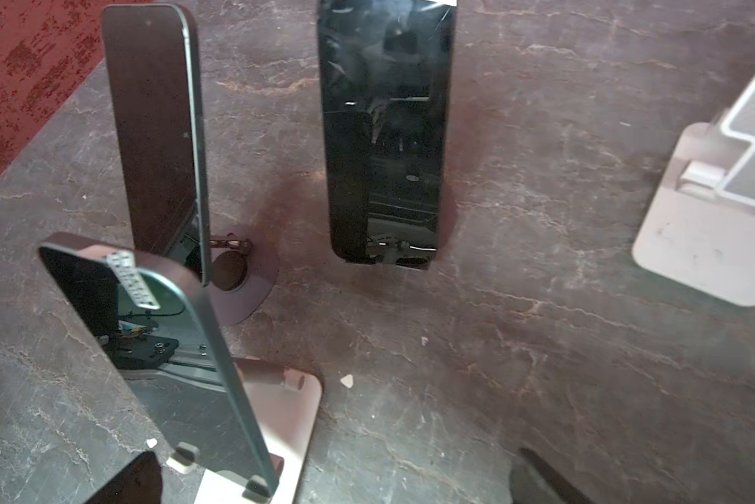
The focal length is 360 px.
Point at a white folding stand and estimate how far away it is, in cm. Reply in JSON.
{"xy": [752, 168], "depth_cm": 18.4}
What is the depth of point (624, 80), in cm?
27.6
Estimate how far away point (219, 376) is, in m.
0.125
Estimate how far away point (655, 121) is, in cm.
25.8
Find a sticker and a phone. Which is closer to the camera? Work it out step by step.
Sticker: pixel (118, 259), depth ≈ 10.7 cm
Phone: pixel (387, 19), depth ≈ 18.0 cm
Compare the depths: 10.7 < 18.0
Answer: sticker
